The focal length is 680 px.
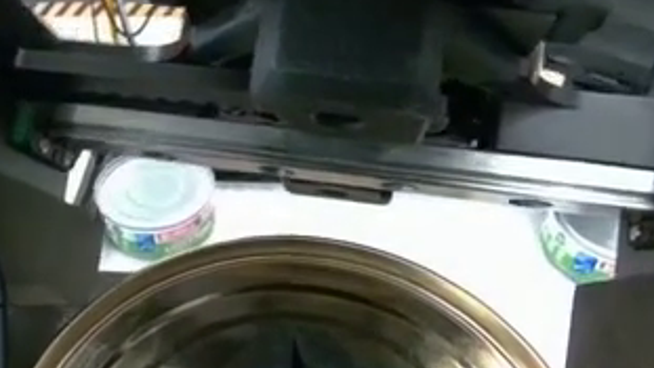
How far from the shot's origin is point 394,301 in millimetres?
110

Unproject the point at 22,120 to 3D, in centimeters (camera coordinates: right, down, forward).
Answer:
(-5.0, -1.1, 10.7)

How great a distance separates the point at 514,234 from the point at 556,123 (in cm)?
34.1

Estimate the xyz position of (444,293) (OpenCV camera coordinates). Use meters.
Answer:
(0.018, 0.017, 0.110)

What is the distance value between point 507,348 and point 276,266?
0.123 feet

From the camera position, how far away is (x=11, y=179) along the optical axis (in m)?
0.11

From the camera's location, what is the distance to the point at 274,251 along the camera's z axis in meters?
0.11

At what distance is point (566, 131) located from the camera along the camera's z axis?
0.355ft

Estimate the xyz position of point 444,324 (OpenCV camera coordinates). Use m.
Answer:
(0.018, 0.022, 0.108)

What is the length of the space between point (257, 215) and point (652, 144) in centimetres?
33.7

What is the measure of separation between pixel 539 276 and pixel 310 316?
0.33 meters

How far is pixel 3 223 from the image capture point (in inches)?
4.16

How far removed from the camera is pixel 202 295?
0.356 feet

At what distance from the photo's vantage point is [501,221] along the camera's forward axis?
1.455ft

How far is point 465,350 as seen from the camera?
10.7cm

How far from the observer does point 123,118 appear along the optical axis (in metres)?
0.11
